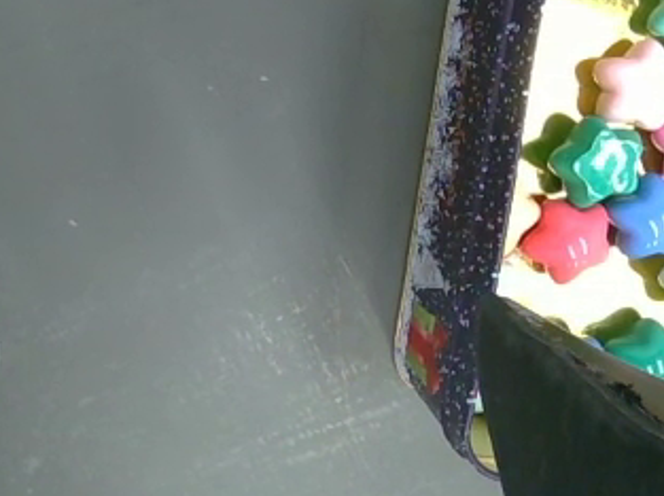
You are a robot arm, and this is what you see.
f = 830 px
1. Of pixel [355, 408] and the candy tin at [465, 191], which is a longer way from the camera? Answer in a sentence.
Between pixel [355, 408] and the candy tin at [465, 191], the object deeper in the scene is pixel [355, 408].
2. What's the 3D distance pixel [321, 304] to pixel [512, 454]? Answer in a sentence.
The actual distance between pixel [321, 304] and pixel [512, 454] is close to 11.2 cm.
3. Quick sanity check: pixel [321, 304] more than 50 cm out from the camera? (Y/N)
N.
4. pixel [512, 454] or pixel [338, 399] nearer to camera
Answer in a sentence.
Between pixel [512, 454] and pixel [338, 399], the lens is nearest to pixel [512, 454].
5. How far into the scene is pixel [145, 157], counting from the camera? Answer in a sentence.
The distance between the lens and pixel [145, 157] is 22.2 cm.
